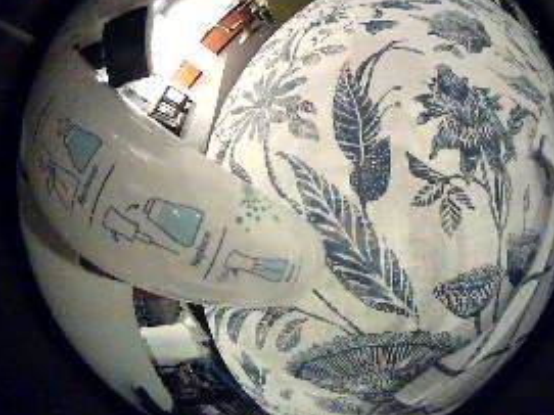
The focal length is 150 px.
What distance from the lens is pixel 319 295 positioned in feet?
0.278

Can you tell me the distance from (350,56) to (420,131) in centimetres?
9.3

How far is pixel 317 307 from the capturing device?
84 mm

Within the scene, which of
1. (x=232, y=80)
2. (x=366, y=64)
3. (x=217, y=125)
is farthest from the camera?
(x=232, y=80)

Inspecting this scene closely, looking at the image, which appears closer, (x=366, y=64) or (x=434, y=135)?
(x=434, y=135)

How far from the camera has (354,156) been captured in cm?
8.0

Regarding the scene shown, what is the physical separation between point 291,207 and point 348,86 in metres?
0.098

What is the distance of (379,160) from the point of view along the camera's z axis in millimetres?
71

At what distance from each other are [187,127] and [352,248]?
3720mm

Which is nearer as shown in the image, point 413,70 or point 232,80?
point 413,70

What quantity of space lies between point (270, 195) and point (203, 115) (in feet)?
9.853

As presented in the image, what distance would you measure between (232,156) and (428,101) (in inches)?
6.77

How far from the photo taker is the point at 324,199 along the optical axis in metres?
0.090

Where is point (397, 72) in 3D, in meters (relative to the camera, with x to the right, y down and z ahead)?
(0.083, -0.090, 0.059)

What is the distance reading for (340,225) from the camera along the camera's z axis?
0.270 feet

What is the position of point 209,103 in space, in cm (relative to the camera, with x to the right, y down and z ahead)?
(-130.1, -181.4, 230.7)

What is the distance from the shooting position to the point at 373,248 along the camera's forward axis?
0.231 ft

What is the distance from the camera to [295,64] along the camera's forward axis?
4.59 inches

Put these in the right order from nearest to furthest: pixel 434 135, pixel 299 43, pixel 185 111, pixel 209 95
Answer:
pixel 434 135, pixel 299 43, pixel 209 95, pixel 185 111

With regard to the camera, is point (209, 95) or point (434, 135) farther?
point (209, 95)

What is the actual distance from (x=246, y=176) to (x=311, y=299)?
10.6 cm

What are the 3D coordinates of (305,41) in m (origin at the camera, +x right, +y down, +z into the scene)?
(0.027, -0.190, 0.112)

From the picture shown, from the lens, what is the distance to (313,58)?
0.103m
